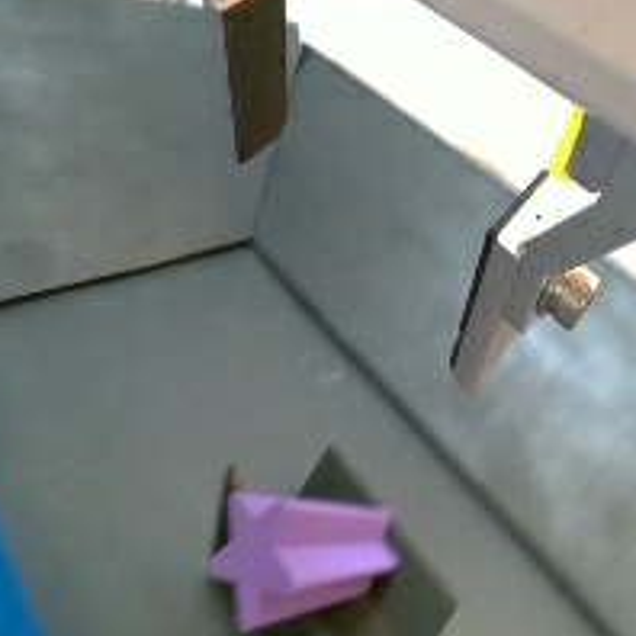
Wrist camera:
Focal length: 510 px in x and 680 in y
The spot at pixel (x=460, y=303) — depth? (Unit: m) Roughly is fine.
0.49 meters
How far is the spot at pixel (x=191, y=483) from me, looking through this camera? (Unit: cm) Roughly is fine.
36 centimeters
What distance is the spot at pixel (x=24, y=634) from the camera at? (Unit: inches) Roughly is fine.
9 inches
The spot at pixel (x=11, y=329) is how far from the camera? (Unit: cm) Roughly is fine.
41 centimeters
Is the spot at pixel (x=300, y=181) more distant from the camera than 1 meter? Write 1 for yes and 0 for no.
0
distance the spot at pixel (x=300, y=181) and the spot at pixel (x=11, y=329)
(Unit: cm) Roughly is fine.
32 centimeters
